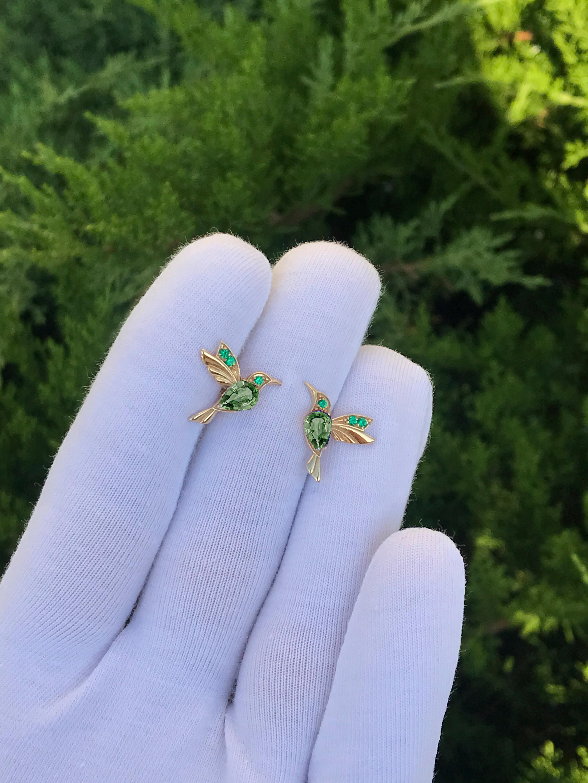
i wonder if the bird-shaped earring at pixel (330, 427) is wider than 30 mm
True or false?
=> false
